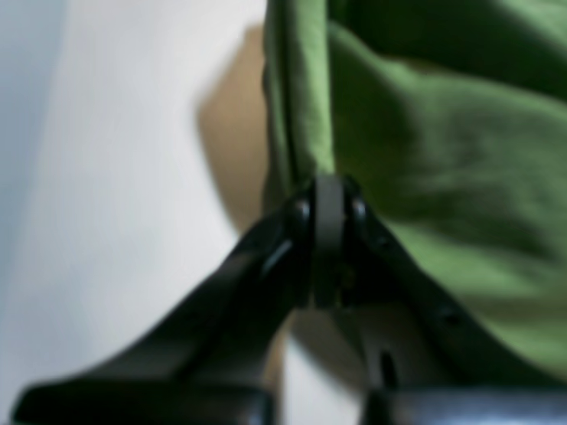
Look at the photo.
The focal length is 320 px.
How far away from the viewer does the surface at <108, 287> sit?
Looks like 0.142 metres.
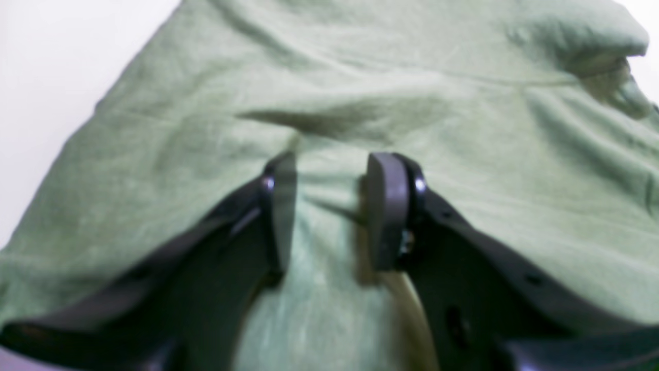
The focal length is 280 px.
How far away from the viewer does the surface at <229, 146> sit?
Looks like 0.117 metres.
